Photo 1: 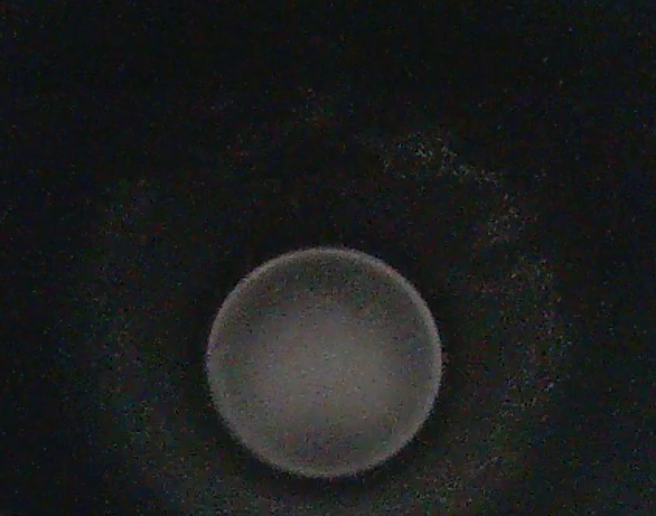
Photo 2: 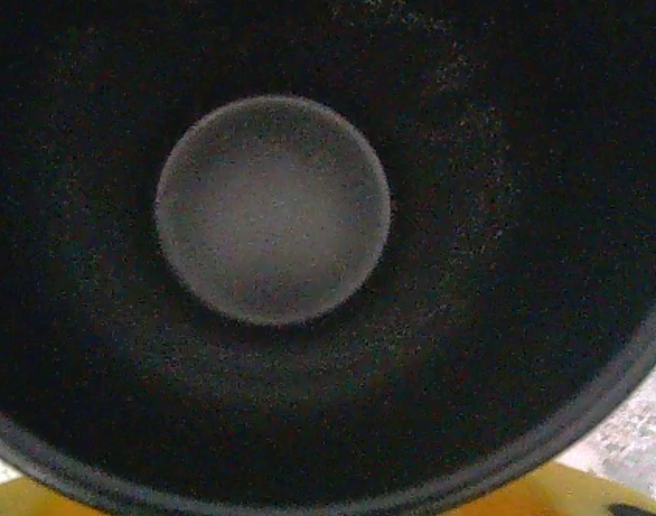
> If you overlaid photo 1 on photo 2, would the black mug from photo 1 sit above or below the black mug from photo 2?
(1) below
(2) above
(1)
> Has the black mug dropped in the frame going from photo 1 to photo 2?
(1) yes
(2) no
(2)
